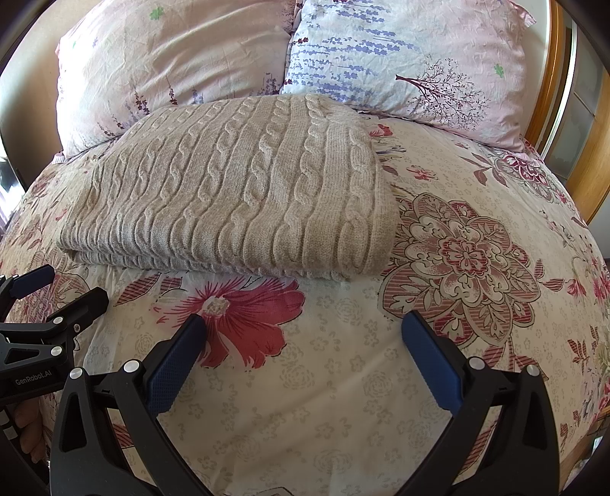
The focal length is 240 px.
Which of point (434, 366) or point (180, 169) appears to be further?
point (180, 169)

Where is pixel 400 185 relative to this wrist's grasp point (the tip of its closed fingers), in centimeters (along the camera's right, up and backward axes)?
(7.7, 8.8, -4.8)

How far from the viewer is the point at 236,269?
0.110 meters

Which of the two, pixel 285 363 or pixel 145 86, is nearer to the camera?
pixel 285 363

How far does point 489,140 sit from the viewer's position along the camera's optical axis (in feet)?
0.785

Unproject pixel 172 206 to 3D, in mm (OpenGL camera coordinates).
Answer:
(-70, 22, -109)

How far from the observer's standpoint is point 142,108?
0.241 metres

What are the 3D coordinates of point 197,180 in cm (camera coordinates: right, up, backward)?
(-6.0, 3.7, -11.8)

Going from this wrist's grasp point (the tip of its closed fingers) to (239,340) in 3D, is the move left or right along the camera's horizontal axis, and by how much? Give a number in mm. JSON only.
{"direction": "left", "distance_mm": 31}

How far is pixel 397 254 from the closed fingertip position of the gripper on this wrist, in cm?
6.4

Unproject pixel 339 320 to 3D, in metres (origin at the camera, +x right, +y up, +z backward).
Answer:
(0.017, -0.035, -0.108)

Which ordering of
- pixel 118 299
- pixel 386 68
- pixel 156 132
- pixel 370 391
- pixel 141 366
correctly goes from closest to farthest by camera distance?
pixel 141 366 → pixel 370 391 → pixel 118 299 → pixel 156 132 → pixel 386 68

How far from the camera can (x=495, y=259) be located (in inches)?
5.07

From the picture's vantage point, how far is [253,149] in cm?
12.7

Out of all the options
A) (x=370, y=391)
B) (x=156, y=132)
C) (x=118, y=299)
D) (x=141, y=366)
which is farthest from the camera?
(x=156, y=132)

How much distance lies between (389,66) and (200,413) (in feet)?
1.176

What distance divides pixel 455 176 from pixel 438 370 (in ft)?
0.650

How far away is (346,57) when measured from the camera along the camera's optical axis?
0.714 feet

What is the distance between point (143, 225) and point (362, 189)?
0.367 ft

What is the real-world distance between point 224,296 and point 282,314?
0.107 ft

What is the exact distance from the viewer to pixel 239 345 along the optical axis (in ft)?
0.327

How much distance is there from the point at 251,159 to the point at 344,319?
9.8cm

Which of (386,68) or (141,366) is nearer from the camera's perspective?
(141,366)

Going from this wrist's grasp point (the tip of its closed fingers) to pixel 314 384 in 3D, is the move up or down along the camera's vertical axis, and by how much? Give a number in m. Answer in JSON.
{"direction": "down", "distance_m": 0.022}

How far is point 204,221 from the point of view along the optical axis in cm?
10.3

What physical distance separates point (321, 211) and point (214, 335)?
7.8 cm

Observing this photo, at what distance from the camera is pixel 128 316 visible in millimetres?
104
